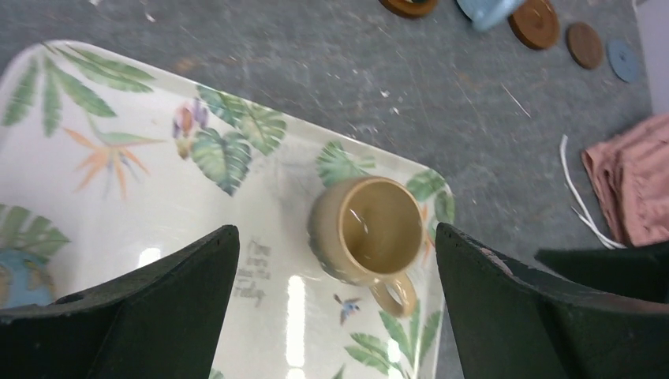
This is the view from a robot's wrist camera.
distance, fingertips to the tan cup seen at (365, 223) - 8.6 inches.
